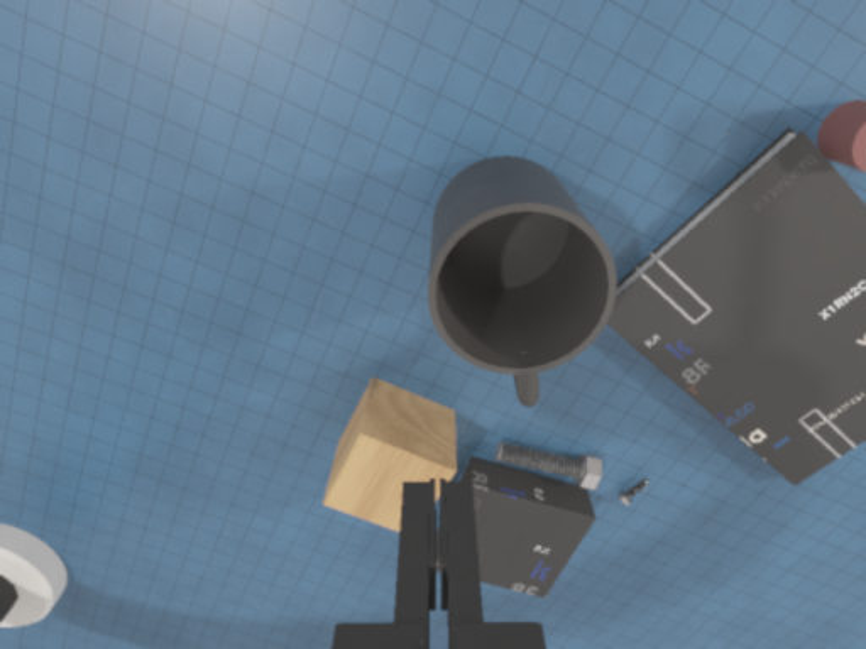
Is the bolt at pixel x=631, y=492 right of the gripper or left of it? right
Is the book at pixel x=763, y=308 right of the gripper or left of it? right
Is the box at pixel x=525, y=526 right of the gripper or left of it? right
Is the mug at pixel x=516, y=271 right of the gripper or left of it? right
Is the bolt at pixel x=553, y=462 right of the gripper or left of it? right
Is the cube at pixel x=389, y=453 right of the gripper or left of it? left
